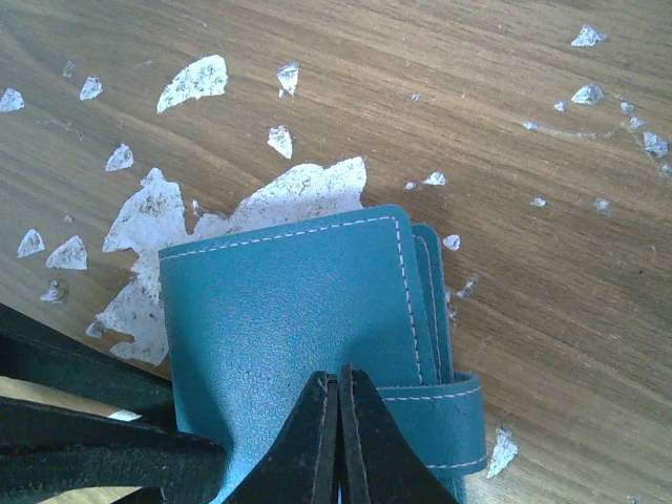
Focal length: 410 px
With respect to the gripper, is the blue card holder at (294,306) located on the left or on the right? -> Left, judging by the image.
How far do you have to raise or lower the gripper, in its own frame, to point straight at the blue card holder at (294,306)? -> Nudge it 0.6 inches up.
